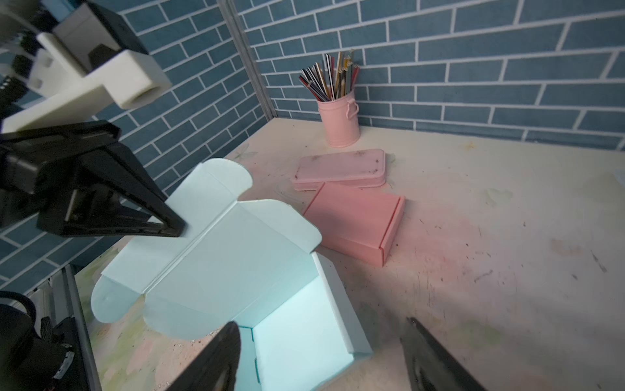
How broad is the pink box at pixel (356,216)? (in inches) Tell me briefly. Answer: 4 inches, roughly.
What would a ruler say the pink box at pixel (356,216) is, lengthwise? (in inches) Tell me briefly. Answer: 6 inches, roughly.
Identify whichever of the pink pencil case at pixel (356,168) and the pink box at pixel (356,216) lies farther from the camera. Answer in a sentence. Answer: It would be the pink pencil case.
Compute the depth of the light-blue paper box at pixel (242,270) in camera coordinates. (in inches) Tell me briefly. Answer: Somewhere near 9 inches.
